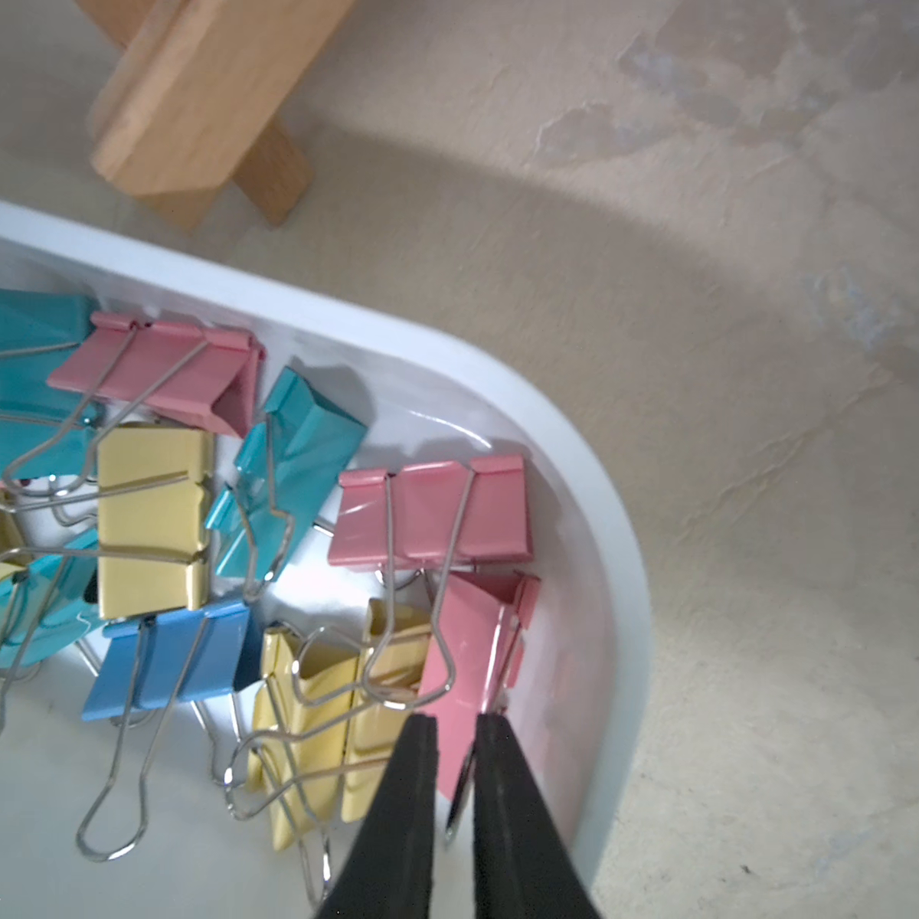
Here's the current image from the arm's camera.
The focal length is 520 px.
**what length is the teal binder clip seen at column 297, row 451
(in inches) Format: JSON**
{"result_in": 2.3}

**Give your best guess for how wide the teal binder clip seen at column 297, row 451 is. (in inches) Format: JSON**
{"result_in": 1.0}

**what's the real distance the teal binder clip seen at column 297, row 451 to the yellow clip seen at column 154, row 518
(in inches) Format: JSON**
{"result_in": 1.9}

